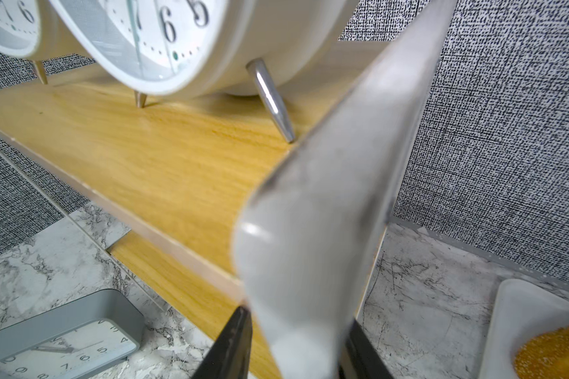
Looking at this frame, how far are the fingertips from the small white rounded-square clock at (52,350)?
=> 38.1 centimeters
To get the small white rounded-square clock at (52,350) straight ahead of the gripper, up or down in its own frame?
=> down
